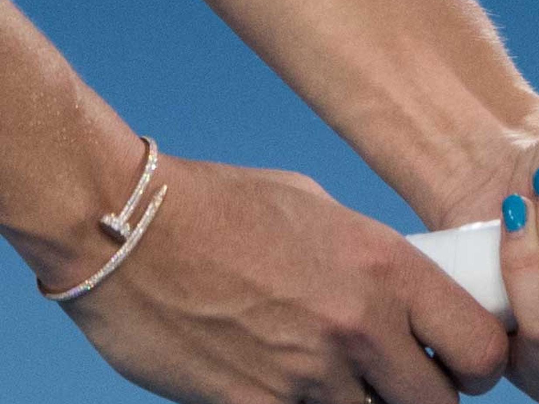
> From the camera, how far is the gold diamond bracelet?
56.8 centimeters
